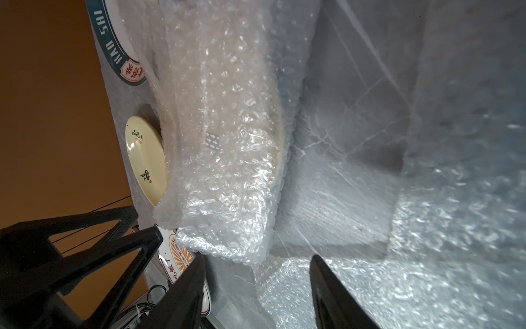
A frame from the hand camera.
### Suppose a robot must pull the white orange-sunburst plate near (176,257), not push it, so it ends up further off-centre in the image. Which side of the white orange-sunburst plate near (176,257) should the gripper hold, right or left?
Left

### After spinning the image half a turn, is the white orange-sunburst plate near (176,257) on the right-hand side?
Yes

